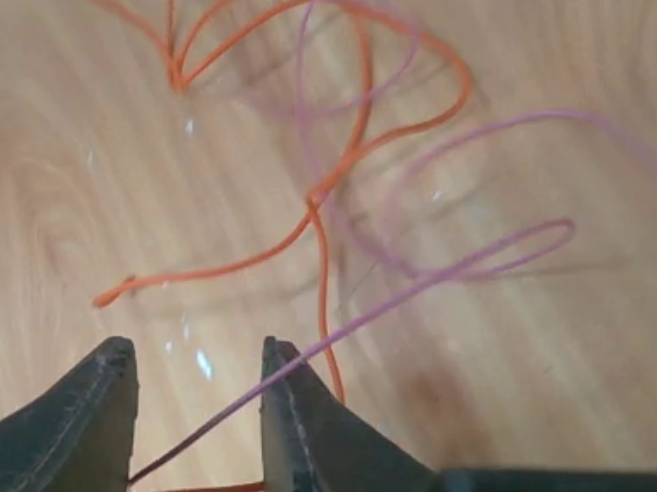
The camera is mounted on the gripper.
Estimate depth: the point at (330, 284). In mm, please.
193
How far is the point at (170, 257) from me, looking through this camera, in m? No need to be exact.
0.22
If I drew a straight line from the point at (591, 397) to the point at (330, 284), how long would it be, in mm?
65
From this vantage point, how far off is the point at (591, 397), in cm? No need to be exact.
16
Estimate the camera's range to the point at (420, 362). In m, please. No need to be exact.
0.18
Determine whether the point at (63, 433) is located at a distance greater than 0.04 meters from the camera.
Yes.
